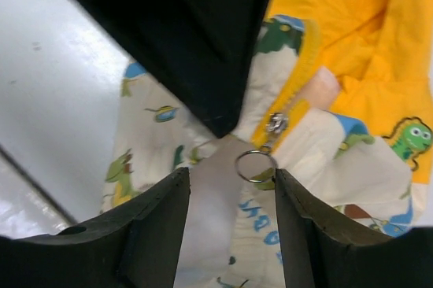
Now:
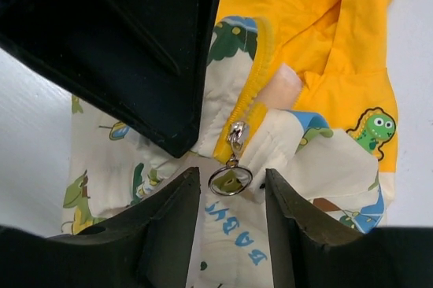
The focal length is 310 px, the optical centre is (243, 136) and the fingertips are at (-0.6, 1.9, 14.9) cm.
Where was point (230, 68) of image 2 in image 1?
[275, 61]
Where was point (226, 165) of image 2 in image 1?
[259, 150]
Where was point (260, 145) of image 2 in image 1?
[299, 139]
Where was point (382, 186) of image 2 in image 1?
[413, 196]
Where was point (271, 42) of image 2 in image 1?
[316, 42]
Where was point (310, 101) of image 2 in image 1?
[346, 105]
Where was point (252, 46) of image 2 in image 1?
[298, 44]
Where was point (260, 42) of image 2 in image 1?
[307, 41]
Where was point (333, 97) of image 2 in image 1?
[370, 102]
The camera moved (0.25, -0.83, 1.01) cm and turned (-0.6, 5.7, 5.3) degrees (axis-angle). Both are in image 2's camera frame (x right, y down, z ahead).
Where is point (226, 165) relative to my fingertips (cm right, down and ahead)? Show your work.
Match in image 1: (259, 150)
Lens distortion: small
Corrected for the turn = (259, 150) rotated by (0.6, -5.7, -5.3) degrees = (229, 147)
Shift in y = 147 - 165 = -18 px
Pixels from centre = 147 - 136 = 11 px
Depth = (focal length * move down - pixels from centre * move ahead) / shift = (310 * (-0.83) - 11 * 1.01) / (-18) = (-257.3 - 11.11) / (-18) = -268.41 / (-18) = 14.9 cm
Right of the camera = (x - centre x) * depth / focal length = (226 - 243) * 14.9 / 310 = -0.8 cm
Down from the camera = (y - centre y) * depth / focal length = (165 - 136) * 14.9 / 310 = 1.4 cm
Offset = (right, down, depth) - fingertips = (-0.8, 1.4, 14.9) - (-0.6, 1.9, 14.9) = (-0.2, -0.5, 0.0) cm
Between the fingers? yes
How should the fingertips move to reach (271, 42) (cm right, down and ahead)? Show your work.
Match in image 1: (316, 42)
Lens distortion: small
Corrected for the turn = (316, 42) rotated by (0.6, -5.7, -5.3) degrees = (275, 35)
Shift in y = 35 - 42 = -7 px, too small to triangulate
Depth ≈ 14.0 cm
Right of the camera = (x - centre x) * depth / focal length = (271 - 243) * 14.0 / 310 = 1.3 cm
Down from the camera = (y - centre y) * depth / focal length = (42 - 136) * 14.0 / 310 = -4.2 cm
Offset = (right, down, depth) - fingertips = (1.3, -4.2, 14.0) - (-0.6, 1.9, 14.9) = (1.9, -6.1, -0.9) cm
Between the fingers? no
